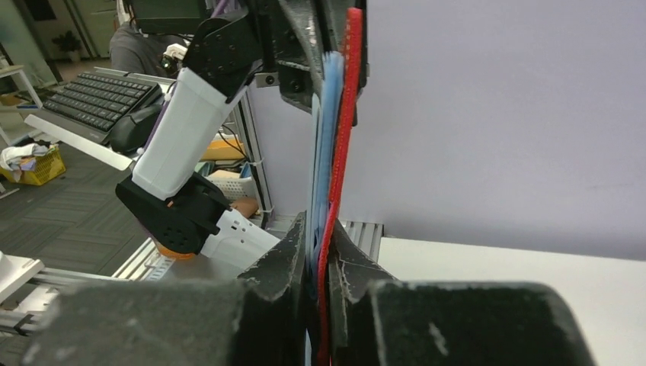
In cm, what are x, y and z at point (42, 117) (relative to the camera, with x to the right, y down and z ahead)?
(-57.5, -13.6, 67.2)

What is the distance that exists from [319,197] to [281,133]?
64.8 centimetres

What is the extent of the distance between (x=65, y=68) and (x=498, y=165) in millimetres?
5609

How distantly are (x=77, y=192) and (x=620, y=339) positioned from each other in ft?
10.788

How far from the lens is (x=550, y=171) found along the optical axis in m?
0.634

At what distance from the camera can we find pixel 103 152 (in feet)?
1.684

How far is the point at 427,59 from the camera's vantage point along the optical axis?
579 mm

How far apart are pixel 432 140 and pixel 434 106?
72mm

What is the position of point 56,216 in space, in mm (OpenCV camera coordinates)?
(-1955, 242, 2410)

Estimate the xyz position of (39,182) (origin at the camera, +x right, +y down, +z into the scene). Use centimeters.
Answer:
(-242.4, -1.3, 280.3)

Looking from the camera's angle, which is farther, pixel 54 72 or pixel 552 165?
pixel 54 72

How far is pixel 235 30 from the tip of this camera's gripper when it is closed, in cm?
20.5

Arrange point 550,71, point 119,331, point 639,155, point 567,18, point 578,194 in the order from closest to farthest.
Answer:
point 119,331 → point 567,18 → point 550,71 → point 639,155 → point 578,194

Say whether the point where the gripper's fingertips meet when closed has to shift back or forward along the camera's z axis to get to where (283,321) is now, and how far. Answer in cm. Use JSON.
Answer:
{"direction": "back", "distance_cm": 10.1}

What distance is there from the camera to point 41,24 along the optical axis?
4.257 meters

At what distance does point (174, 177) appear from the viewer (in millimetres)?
390

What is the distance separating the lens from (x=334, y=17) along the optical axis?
0.169m

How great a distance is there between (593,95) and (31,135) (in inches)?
165.27

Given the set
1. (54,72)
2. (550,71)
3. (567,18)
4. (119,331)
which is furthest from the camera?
(54,72)

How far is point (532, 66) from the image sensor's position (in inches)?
21.41

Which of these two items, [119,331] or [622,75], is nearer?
[119,331]

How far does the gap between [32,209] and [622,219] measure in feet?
11.209

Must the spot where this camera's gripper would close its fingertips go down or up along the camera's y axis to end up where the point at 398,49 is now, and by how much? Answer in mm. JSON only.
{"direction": "up", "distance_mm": 256}

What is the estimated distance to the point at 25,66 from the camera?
4154 millimetres

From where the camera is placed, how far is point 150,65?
1.312m

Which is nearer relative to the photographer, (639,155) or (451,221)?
(639,155)

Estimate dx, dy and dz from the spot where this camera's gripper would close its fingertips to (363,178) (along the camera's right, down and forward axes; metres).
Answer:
(0.099, -0.029, 0.606)
